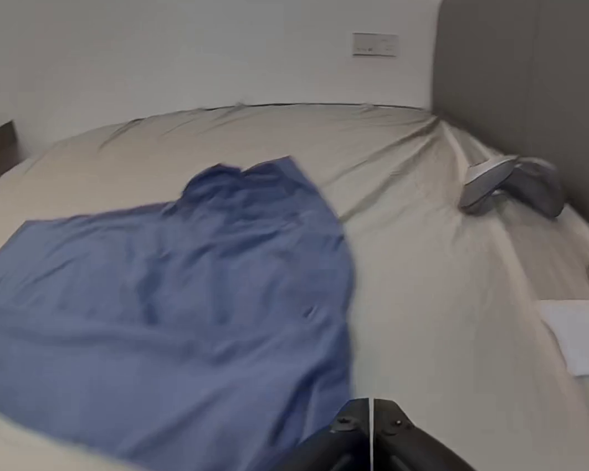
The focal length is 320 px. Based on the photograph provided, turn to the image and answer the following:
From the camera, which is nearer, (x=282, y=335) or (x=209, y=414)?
(x=209, y=414)

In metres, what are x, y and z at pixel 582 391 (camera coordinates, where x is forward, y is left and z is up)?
(0.155, -0.227, -0.125)

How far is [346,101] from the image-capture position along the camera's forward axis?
1.239m

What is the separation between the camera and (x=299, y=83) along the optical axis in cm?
121.9

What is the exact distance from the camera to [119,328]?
0.281 meters

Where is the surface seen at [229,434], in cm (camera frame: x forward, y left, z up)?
(18.2, 5.0, -12.9)

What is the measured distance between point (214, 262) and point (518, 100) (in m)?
0.654

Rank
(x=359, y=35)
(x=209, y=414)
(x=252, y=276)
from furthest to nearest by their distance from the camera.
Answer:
1. (x=359, y=35)
2. (x=252, y=276)
3. (x=209, y=414)

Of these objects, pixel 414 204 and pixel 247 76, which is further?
pixel 247 76

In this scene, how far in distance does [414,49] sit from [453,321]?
4.030ft

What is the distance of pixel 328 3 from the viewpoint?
3.382 feet

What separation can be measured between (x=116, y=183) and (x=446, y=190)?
0.671 metres

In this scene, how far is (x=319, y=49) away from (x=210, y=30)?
456 millimetres

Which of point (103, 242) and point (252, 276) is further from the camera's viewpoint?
point (103, 242)

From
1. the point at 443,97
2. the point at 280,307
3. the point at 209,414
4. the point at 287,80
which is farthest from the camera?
the point at 287,80

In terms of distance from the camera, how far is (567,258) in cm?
29.6

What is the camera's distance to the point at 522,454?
0.441 feet

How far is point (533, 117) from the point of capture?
0.463 metres

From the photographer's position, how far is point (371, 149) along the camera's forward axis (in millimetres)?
657

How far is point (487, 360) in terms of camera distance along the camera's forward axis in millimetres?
204

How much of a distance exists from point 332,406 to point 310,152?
555 millimetres

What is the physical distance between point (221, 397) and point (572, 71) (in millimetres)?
647

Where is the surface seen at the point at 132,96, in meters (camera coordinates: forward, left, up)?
(1.278, 0.771, 0.635)
